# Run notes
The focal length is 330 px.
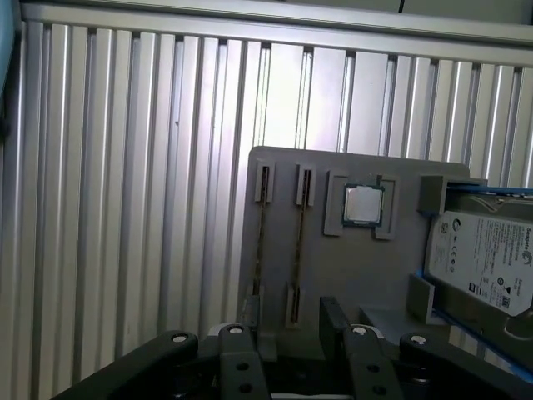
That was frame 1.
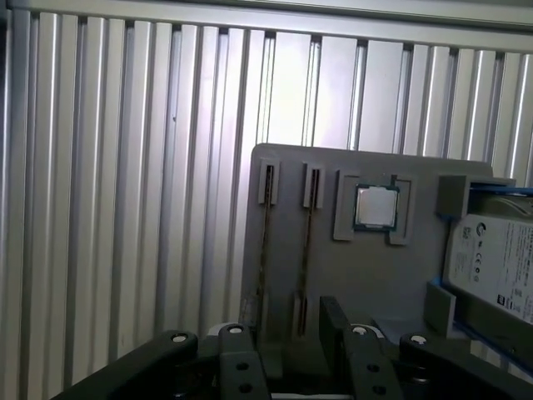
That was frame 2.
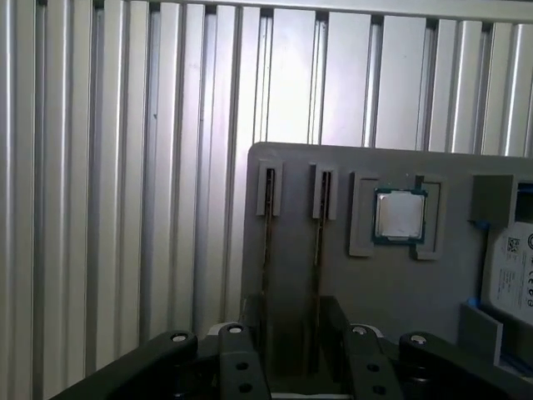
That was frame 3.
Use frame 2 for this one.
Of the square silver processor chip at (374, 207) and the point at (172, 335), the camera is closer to the point at (172, 335).
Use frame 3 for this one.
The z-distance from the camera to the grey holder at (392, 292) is 23.7 centimetres.
